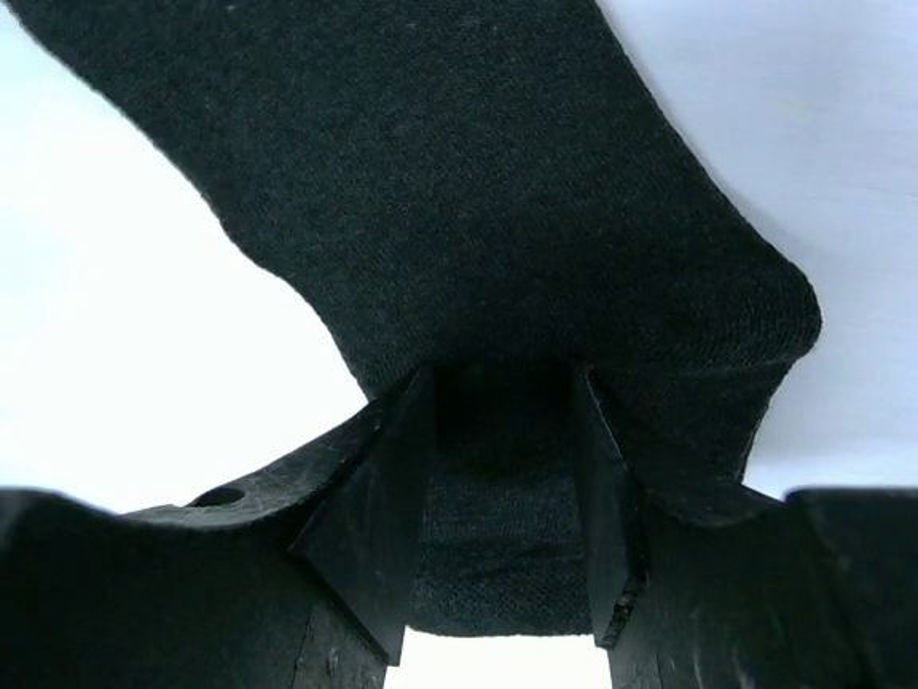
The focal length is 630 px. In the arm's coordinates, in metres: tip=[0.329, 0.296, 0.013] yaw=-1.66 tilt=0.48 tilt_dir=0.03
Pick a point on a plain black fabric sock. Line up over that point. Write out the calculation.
Plain black fabric sock: at (405, 110)
Going straight down, the gripper lands at: (500, 380)
Error right in the image: about -0.018 m
Error up in the image: about 0.062 m
Image right, in the arm's axes = (cos(yaw), sin(yaw)) = (cos(-1.66), sin(-1.66)) = (-0.089, -0.996)
Image up, in the arm's axes = (-sin(yaw), cos(yaw)) = (0.996, -0.089)
Move = error right * image right + error up * image up = -0.018 * (-0.089, -0.996) + 0.062 * (0.996, -0.089) = (0.063, 0.012) m
Target = tip + move = (0.329, 0.296) + (0.063, 0.012) = (0.392, 0.308) m
Distance to move = sqrt(0.063^2 + 0.012^2) = 0.064 m
Already lined up (within 0.02 m)? 0.064 >= 0.02, so no
